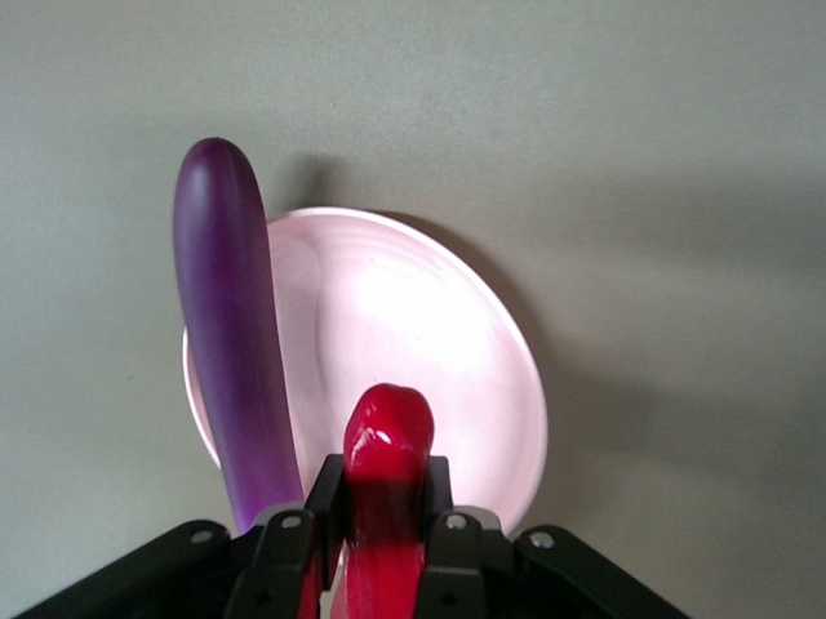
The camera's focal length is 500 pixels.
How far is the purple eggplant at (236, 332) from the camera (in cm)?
21.1
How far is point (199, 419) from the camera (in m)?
0.287
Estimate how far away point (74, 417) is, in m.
0.369
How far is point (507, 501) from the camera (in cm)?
24.1
